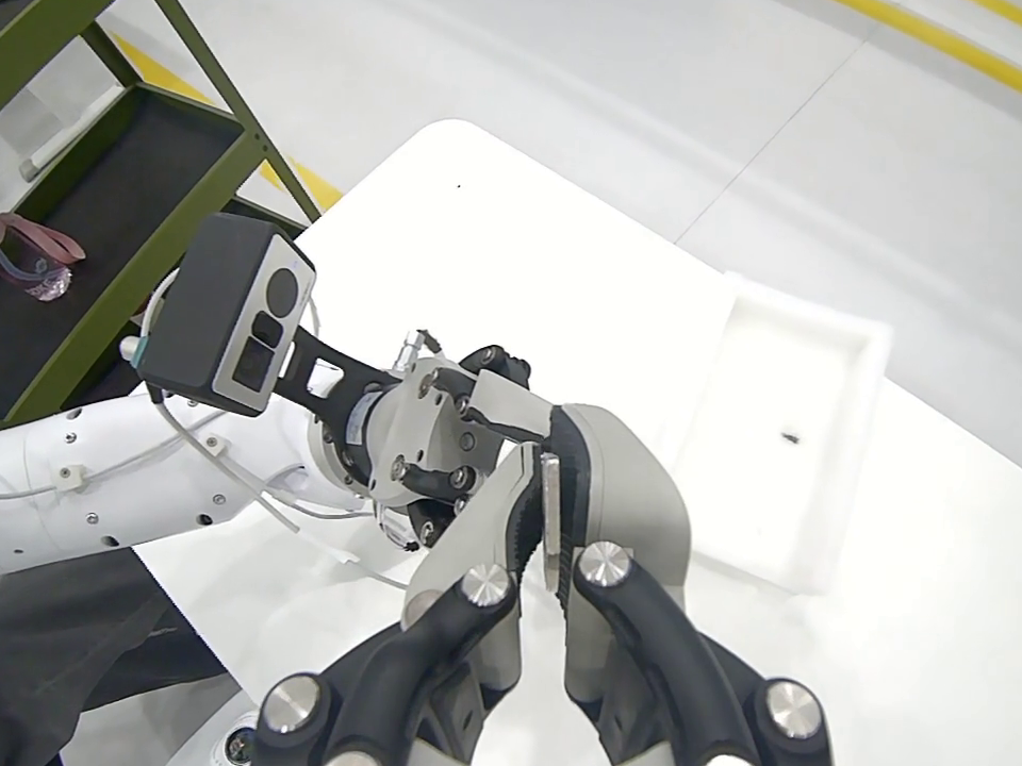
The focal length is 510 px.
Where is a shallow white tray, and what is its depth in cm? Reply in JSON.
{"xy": [801, 415], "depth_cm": 45.7}
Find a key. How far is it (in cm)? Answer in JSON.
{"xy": [547, 516], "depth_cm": 11.6}
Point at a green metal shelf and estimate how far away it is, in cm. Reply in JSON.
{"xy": [114, 117], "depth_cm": 90.5}
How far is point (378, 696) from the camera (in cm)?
6.7
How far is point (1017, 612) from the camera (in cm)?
40.2
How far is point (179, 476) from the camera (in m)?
0.28
